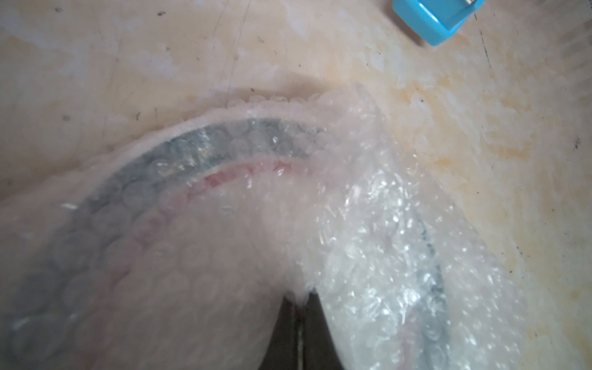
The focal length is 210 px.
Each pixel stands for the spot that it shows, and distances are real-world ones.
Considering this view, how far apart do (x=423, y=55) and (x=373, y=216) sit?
0.15m

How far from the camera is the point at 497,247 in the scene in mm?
163

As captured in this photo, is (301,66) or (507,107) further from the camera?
(507,107)

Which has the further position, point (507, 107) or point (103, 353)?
point (507, 107)

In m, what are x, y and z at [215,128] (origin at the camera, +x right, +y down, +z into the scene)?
(-0.038, -0.024, 0.097)

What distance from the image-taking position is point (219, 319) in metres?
0.09

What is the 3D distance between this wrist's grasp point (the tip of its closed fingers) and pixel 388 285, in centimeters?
4.8

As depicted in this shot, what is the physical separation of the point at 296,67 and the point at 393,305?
0.14m

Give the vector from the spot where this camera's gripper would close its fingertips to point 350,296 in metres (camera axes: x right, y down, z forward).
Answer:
(0.025, 0.000, 0.003)

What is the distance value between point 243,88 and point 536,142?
0.970ft

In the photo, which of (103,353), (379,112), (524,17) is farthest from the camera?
(524,17)

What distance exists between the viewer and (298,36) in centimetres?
13.4

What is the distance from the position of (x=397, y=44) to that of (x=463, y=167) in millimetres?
107

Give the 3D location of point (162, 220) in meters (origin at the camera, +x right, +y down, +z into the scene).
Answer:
(-0.060, 0.015, 0.092)

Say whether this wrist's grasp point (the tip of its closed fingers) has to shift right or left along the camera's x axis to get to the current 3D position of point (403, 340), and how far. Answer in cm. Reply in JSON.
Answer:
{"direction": "right", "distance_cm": 5.3}

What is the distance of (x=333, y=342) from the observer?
2.60 inches

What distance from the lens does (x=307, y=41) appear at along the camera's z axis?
0.14 metres

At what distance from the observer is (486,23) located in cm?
22.3

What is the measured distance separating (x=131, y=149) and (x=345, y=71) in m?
0.13

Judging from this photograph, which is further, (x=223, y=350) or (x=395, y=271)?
(x=395, y=271)

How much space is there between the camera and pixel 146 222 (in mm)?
90

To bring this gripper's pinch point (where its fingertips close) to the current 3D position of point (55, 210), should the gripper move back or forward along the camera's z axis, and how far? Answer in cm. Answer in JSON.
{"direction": "back", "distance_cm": 1.9}

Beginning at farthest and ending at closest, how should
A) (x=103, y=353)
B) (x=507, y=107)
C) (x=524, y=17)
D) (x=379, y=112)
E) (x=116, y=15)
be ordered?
(x=524, y=17) → (x=507, y=107) → (x=379, y=112) → (x=116, y=15) → (x=103, y=353)

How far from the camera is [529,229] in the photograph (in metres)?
0.18

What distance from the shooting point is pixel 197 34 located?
0.366ft

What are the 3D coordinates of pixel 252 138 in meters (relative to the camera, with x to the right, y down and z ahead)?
(-0.022, -0.021, 0.103)

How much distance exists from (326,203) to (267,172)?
1.29 inches
